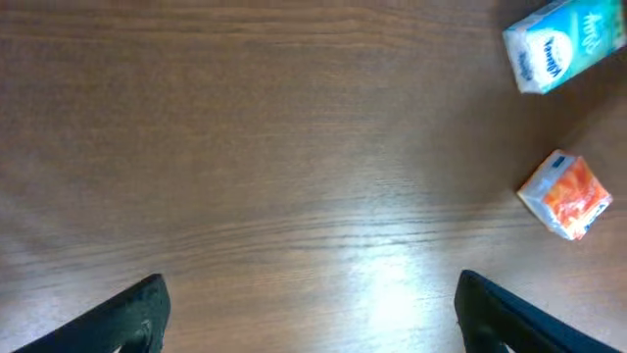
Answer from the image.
The forward distance from the fingertips along the gripper's axis to the green packet is 6.9 inches.
The left/right displacement of the green packet relative to the tool tip is 7.2 inches to the right.
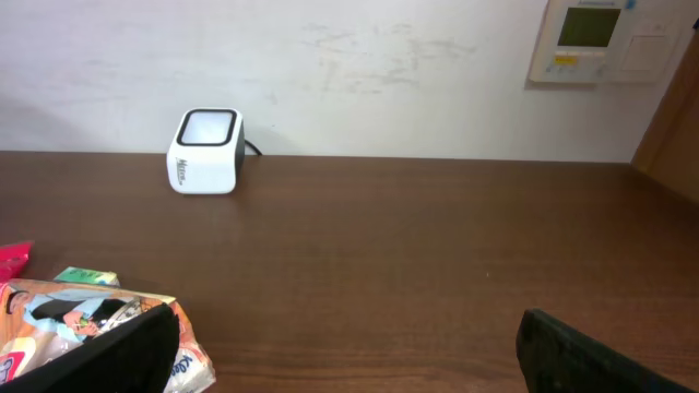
The forward distance from the fingertips along the gripper's axis to the green packet is 7.0 inches.
The left/right displacement of the green packet relative to the tool tip is 8.8 inches to the left.
